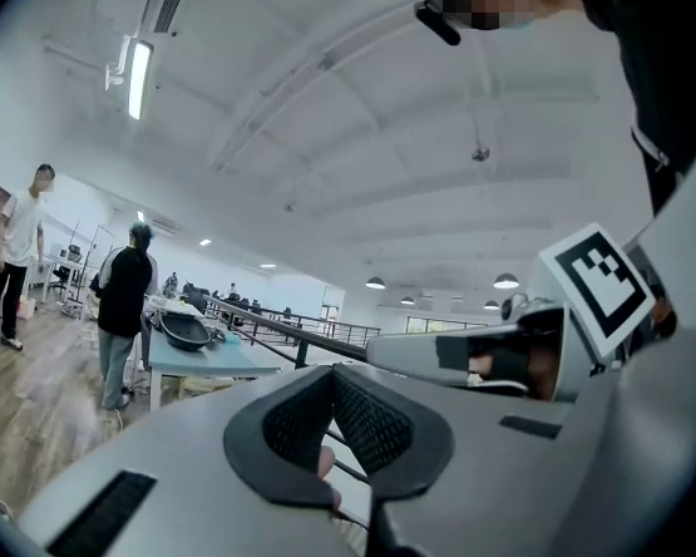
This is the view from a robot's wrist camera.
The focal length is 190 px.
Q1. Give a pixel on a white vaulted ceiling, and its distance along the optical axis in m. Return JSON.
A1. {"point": [346, 112], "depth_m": 1.99}

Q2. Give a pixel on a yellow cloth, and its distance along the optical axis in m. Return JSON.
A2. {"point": null, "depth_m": null}

